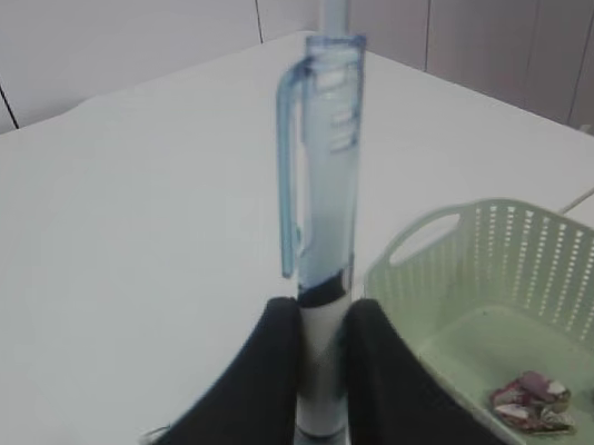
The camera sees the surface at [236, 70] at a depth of 32.7 inches.
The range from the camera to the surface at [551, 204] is 20.1 inches.
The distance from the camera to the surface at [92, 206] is 22.6 inches.
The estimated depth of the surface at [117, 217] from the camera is 21.9 inches.
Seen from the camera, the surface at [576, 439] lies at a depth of 13.0 inches.
